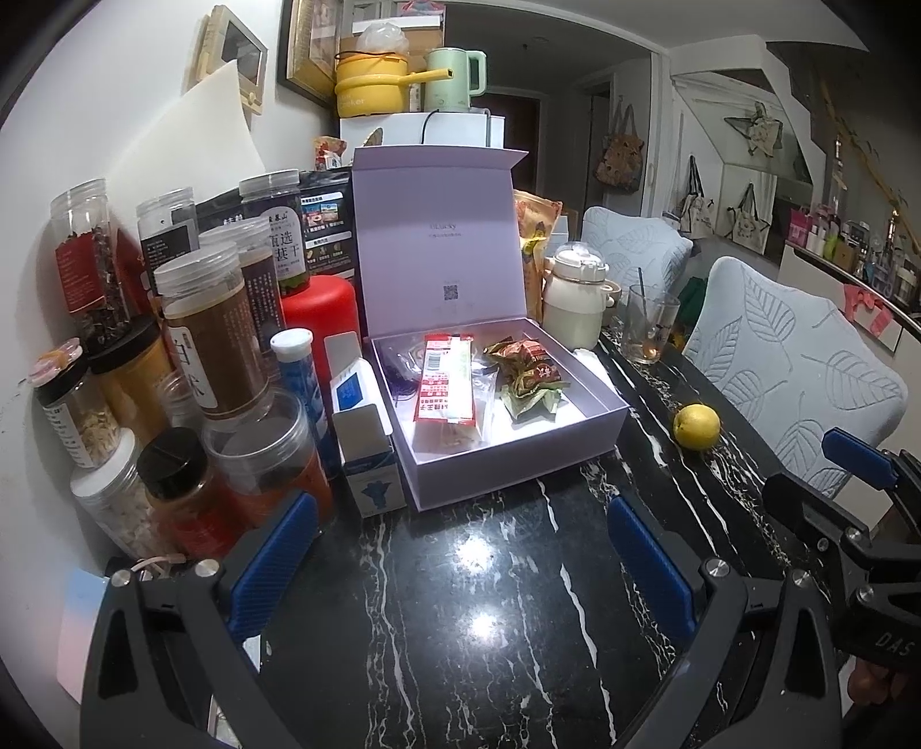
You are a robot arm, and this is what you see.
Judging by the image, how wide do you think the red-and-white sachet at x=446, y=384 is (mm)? 52mm
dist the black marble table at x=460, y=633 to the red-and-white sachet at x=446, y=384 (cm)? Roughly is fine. 24cm
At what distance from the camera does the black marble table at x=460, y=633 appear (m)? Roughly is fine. 0.20m
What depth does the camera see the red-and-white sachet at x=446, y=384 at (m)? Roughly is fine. 0.36m
